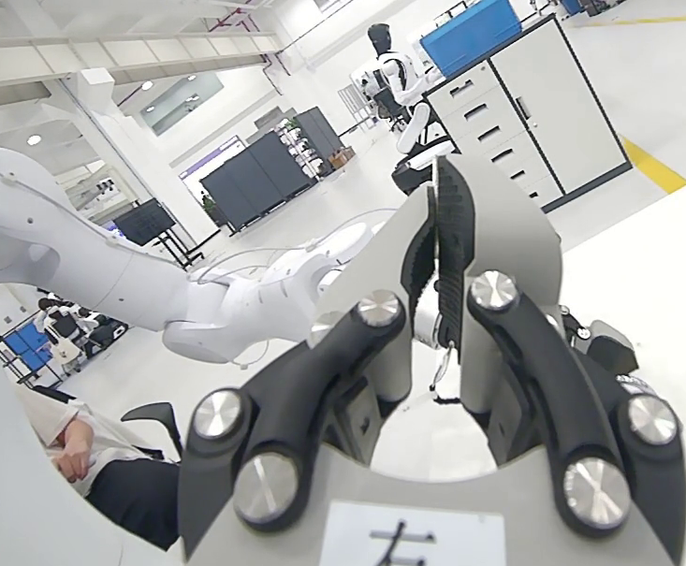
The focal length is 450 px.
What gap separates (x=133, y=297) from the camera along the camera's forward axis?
0.599m

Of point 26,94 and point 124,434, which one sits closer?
point 124,434

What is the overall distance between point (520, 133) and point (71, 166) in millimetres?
6387

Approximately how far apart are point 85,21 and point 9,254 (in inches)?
249.35

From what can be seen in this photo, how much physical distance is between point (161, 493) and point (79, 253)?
100.9 centimetres

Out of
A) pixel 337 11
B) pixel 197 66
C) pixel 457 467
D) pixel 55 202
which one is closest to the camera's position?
pixel 457 467

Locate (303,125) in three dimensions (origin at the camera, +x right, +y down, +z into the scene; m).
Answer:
(-0.492, -2.034, 5.574)

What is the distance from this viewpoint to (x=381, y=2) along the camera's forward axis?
19.017 feet

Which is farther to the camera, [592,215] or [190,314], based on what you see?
[592,215]

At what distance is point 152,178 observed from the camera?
5.822 metres

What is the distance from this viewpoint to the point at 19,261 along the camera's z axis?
0.558m

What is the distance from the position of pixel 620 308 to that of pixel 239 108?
664.7 cm

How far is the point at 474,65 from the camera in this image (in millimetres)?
2006

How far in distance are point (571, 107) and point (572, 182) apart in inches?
16.47

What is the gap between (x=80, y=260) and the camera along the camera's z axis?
1.870 ft

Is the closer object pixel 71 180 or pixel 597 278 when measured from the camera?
pixel 597 278

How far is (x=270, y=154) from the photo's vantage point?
18.057 feet

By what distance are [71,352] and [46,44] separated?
366.1 cm

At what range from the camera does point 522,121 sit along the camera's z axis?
2.114 metres

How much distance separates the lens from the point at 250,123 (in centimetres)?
642.7

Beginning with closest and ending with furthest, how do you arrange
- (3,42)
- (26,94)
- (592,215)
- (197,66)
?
1. (592,215)
2. (3,42)
3. (26,94)
4. (197,66)

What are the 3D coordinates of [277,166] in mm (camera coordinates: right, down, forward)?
(-790, -1483, 5549)

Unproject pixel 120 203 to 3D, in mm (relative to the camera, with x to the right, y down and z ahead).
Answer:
(-3103, -1153, 6624)
